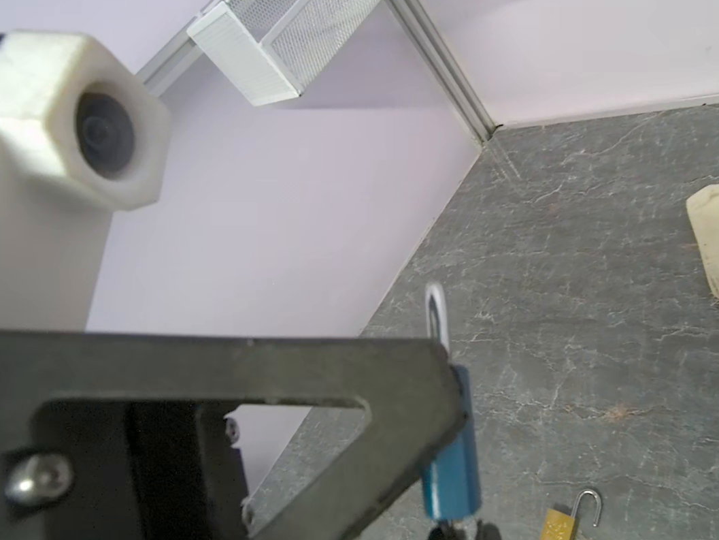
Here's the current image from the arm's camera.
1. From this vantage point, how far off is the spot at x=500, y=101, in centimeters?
It's 75.9 cm away.
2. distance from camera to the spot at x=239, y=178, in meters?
Looks like 0.662 m.
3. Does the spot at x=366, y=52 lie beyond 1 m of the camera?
no
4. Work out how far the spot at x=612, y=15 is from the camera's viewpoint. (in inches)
About 20.3 in.
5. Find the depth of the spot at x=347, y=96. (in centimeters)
It's about 72.1 cm away.
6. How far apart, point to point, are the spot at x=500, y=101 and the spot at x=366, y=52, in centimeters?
approx 23.2 cm
